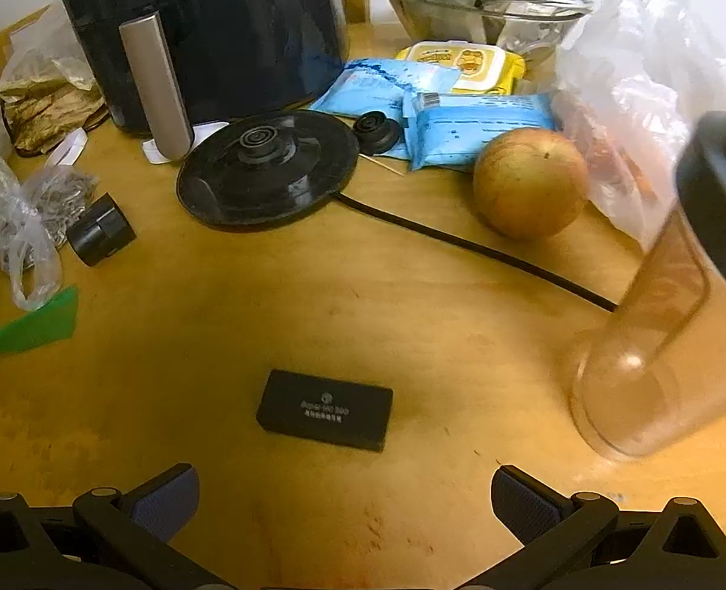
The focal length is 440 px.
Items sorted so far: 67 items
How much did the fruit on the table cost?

I can't tell its price from a photo.

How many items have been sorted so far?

So far, 67 items have been sorted.

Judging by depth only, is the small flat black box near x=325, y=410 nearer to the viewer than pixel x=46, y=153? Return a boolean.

true

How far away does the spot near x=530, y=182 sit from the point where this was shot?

0.259 meters

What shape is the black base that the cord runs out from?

Round and flat

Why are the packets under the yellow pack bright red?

They're blue, not red.

